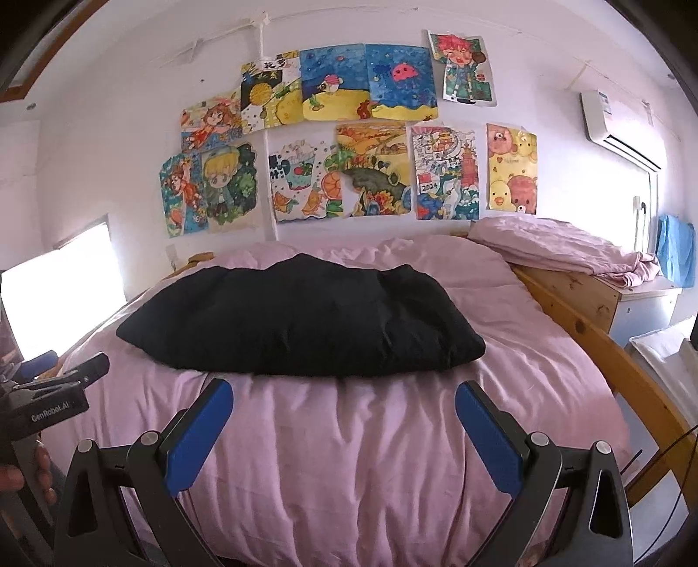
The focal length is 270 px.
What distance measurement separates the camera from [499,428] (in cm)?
7.1

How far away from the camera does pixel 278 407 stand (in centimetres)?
26.6

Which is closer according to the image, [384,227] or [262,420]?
[262,420]

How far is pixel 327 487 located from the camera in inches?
7.63

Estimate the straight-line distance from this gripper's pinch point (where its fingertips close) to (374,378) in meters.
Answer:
0.176

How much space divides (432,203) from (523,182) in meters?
0.439

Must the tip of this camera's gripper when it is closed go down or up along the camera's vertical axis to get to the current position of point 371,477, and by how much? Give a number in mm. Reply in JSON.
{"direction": "down", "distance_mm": 117}

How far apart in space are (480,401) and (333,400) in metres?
0.205

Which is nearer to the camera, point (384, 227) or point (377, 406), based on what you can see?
point (377, 406)

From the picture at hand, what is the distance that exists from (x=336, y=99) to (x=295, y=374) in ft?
3.096

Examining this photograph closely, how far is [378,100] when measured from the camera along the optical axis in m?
0.769

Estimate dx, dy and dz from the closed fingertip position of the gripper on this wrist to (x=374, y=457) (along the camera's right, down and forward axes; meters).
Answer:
(0.026, 0.103, 0.079)

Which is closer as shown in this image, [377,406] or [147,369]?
[377,406]

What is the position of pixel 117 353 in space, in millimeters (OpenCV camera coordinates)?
(-391, 90, 331)

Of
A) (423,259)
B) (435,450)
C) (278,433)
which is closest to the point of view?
(435,450)

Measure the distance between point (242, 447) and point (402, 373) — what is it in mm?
192

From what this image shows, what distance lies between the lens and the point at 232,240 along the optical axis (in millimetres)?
1001

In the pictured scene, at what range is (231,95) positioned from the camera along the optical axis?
75.1cm

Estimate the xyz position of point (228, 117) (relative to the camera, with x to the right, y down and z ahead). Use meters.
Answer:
(-0.450, -0.719, 0.790)

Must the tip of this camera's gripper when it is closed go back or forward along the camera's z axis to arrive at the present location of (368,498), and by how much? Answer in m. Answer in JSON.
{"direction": "forward", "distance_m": 0.054}

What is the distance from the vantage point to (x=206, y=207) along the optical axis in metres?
0.947

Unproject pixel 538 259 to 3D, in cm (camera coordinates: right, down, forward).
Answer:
(45.0, -9.7, 49.3)

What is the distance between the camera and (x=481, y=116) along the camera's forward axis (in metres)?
0.767

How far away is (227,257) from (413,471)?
2.528 feet

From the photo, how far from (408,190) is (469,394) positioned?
3.118 ft

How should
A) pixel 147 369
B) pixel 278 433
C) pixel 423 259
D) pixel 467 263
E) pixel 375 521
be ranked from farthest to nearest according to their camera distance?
pixel 423 259, pixel 467 263, pixel 147 369, pixel 278 433, pixel 375 521

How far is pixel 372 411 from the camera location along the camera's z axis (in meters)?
0.251
